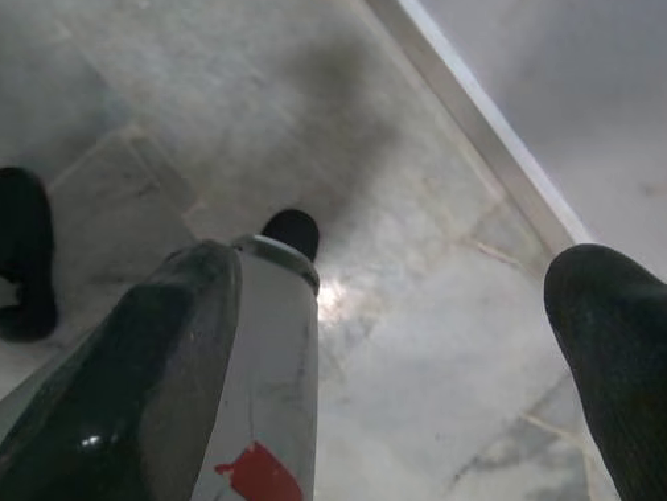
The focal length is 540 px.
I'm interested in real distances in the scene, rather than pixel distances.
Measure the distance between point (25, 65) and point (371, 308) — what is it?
48.2 centimetres

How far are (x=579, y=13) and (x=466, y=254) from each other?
0.35 m

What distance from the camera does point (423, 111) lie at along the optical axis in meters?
0.61

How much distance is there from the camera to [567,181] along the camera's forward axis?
1.627 ft

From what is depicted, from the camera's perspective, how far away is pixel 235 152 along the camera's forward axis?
0.62 metres

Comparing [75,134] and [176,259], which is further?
[75,134]

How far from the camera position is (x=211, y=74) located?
0.61 metres

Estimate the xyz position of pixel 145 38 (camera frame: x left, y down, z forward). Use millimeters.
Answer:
(212, -240, 605)

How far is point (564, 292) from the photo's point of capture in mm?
93

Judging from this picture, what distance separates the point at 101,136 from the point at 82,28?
0.12m

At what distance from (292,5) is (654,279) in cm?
60.2

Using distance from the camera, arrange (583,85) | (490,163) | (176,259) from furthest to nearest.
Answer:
(490,163) → (583,85) → (176,259)

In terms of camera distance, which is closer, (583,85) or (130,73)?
(583,85)

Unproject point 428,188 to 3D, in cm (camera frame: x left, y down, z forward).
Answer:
(-11.2, -7.3, 62.3)

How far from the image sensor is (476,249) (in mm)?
632

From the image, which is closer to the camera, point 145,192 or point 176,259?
point 176,259

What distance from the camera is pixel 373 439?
0.66 metres

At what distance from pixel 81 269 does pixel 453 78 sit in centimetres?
46.7

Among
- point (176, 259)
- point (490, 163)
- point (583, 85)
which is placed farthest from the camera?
point (490, 163)

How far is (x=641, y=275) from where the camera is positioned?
8.1 centimetres

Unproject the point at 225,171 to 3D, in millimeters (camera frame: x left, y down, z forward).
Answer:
(125, -92, 621)

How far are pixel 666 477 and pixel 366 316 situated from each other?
57.7 centimetres

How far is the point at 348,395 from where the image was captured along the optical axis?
0.65 meters
